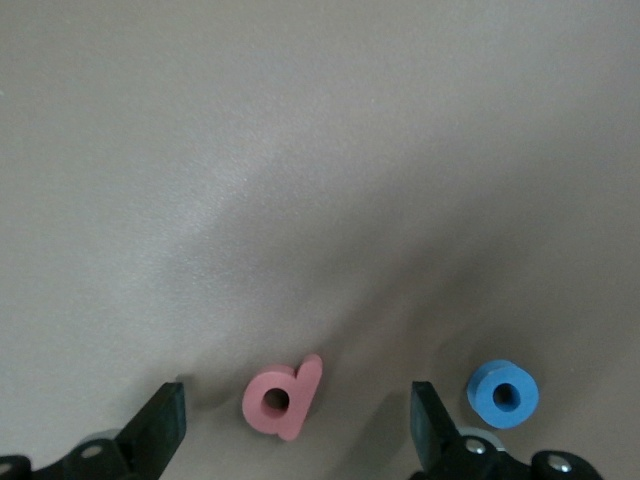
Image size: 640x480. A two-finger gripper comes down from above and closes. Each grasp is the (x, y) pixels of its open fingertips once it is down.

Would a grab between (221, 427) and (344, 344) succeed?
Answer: Yes

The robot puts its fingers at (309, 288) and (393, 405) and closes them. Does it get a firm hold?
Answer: No

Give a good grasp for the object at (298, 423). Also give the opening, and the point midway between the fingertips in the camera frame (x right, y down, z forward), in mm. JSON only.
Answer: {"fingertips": [[224, 368], [336, 407]], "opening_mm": 47, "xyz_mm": [-17, 57, 152]}

